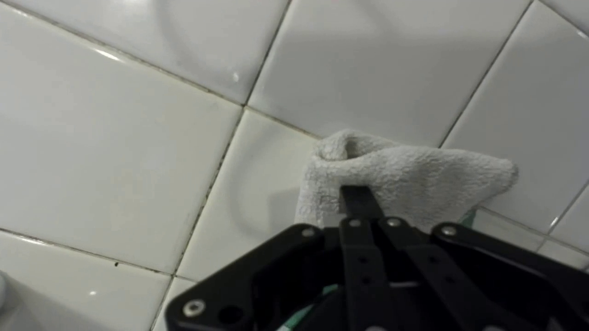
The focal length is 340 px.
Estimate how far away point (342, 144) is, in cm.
17.3
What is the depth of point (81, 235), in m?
0.184
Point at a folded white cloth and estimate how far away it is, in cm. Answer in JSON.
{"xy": [414, 179], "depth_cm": 16.9}
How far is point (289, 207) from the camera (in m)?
0.195
